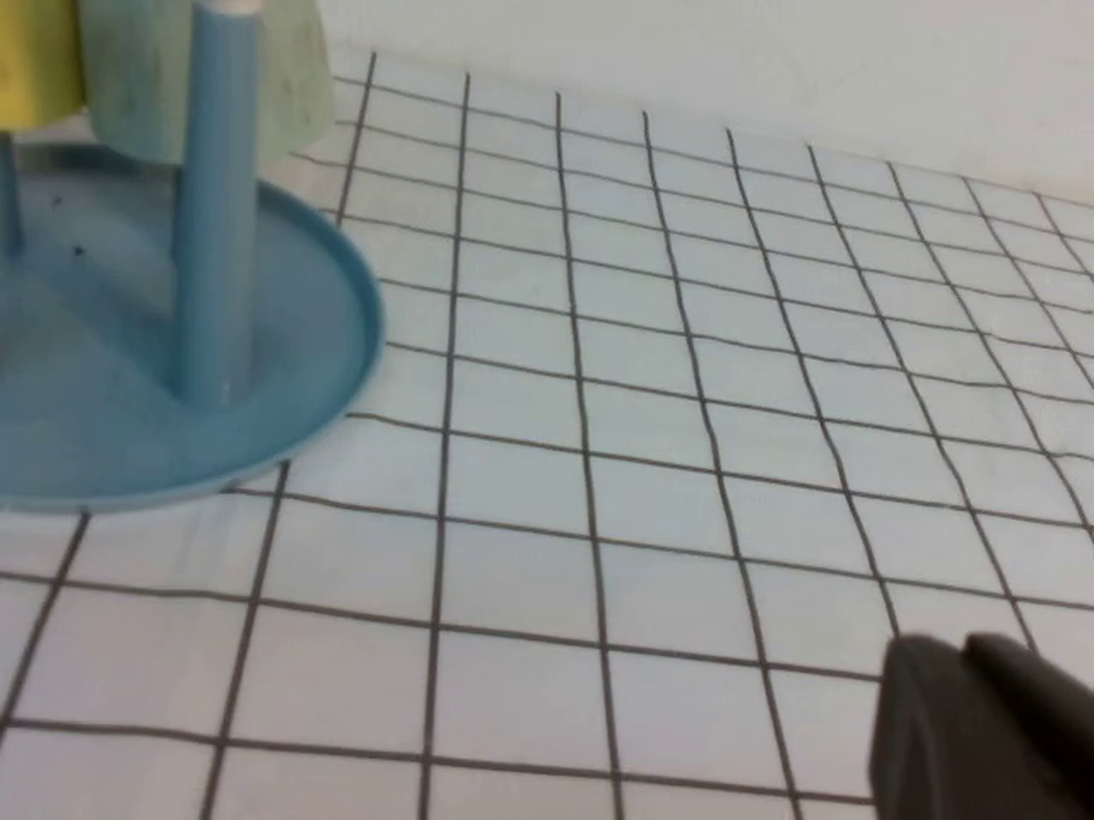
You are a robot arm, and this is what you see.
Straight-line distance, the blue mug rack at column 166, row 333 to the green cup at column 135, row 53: 89 millimetres.
